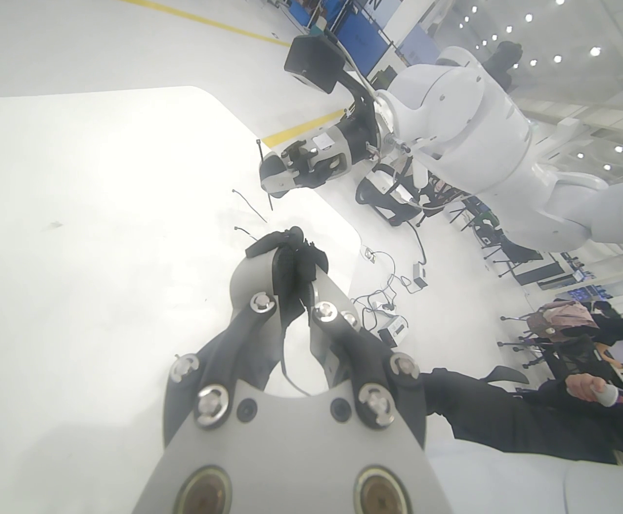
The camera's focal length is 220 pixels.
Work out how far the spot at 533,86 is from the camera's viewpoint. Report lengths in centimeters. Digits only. 437
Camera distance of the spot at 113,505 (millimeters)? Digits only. 178
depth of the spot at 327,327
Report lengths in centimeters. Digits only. 9
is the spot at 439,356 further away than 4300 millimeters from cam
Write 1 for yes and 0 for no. 0
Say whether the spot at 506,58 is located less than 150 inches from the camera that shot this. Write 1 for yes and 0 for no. 1
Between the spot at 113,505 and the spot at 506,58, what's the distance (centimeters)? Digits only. 285
